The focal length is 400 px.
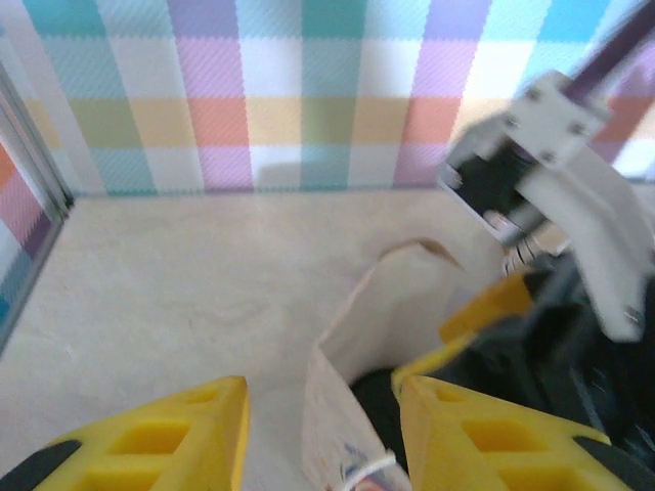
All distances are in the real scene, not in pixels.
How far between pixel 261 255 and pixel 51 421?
1.079 ft

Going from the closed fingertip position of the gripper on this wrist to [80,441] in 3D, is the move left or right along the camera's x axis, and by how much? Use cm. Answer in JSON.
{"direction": "left", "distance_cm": 3.9}

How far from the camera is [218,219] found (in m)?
0.669

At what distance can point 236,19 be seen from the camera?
53.7cm

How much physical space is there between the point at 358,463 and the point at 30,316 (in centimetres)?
51.3

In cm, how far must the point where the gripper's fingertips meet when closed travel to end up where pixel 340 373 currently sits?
23.7

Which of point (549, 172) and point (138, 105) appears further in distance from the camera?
point (138, 105)

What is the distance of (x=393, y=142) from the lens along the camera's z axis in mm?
703

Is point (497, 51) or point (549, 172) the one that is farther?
point (497, 51)

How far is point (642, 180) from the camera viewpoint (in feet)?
2.712

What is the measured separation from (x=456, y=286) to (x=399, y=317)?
2.86 inches

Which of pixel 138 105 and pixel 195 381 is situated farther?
pixel 138 105

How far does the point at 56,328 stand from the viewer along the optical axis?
519mm

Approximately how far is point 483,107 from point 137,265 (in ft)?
1.998

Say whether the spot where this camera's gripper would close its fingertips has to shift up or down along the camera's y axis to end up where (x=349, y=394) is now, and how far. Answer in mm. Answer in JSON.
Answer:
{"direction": "down", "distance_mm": 41}

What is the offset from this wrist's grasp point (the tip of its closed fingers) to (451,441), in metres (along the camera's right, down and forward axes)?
(0.020, -0.005, -0.030)

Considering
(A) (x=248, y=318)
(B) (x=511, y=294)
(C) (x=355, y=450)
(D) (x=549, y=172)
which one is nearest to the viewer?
(D) (x=549, y=172)

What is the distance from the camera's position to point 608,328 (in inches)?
4.46

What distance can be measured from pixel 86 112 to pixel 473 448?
70.9cm

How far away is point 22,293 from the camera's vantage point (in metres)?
0.602

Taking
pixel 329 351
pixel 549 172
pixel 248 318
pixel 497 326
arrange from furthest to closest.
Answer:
1. pixel 248 318
2. pixel 329 351
3. pixel 497 326
4. pixel 549 172

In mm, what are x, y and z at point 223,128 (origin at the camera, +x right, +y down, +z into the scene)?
(-160, -193, 653)

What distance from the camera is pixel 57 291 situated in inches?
21.96

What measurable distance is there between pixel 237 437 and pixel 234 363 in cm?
43.8

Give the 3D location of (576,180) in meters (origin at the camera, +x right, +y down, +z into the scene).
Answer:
(0.071, -0.019, 0.111)

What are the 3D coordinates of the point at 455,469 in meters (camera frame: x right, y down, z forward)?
(0.020, 0.033, 0.059)

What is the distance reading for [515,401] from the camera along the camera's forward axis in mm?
122
